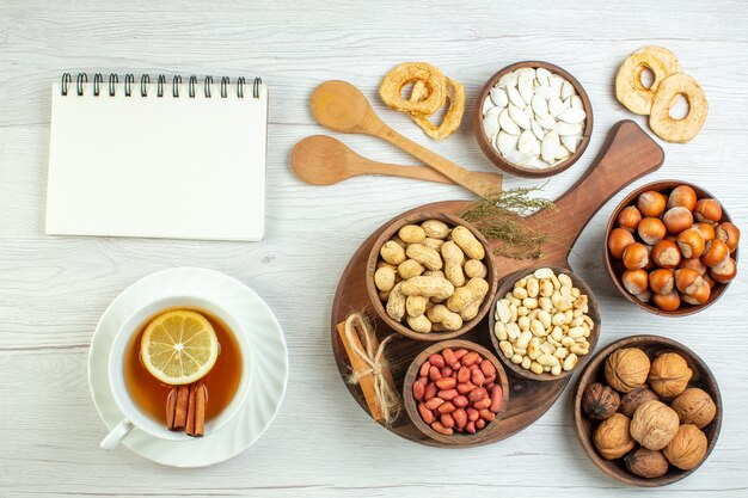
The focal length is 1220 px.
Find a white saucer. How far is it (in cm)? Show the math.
Position in the image: (263, 366)
Opposite edges: (143, 277), (246, 447)
Apparent size = sqrt((246 - 143)**2 + (447 - 277)**2) = 199 px
True size ~ 14.6 cm
Distance = focal length * true size / apparent size = 1220 * 14.6 / 199 = 89.5 cm
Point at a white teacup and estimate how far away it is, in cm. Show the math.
Position in the image: (118, 372)
Opposite edges: (100, 443), (232, 317)
Apparent size = sqrt((232 - 100)**2 + (443 - 317)**2) = 182 px
True size ~ 12.6 cm
Distance = focal length * true size / apparent size = 1220 * 12.6 / 182 = 84.5 cm
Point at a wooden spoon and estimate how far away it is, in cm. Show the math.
Position in the image: (350, 164)
Opposite edges: (290, 157), (498, 180)
Apparent size = sqrt((498 - 290)**2 + (180 - 157)**2) = 209 px
True size ~ 16.4 cm
Distance = focal length * true size / apparent size = 1220 * 16.4 / 209 = 95.7 cm
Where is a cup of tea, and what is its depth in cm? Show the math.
Position in the image: (161, 395)
Opposite edges: (100, 443), (247, 337)
Apparent size = sqrt((247 - 100)**2 + (443 - 337)**2) = 181 px
True size ~ 12.8 cm
Distance = focal length * true size / apparent size = 1220 * 12.8 / 181 = 86.3 cm
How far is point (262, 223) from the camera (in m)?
0.94
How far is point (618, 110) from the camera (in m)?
0.99
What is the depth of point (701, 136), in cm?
99.3
